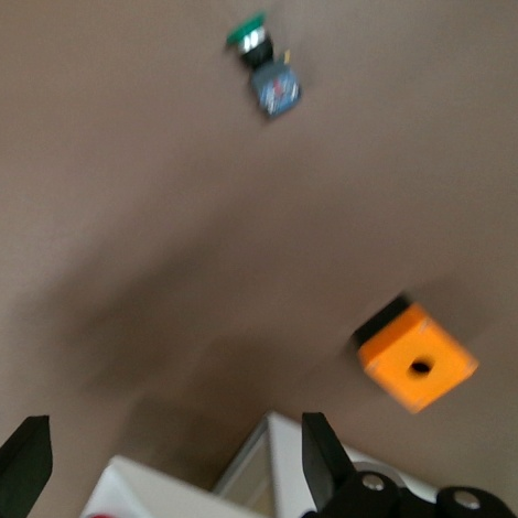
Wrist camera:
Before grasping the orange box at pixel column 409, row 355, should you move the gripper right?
Yes
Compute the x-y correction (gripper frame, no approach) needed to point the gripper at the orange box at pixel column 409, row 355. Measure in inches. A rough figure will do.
8 in right and 2 in down
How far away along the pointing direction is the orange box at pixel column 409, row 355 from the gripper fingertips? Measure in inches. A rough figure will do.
9 in
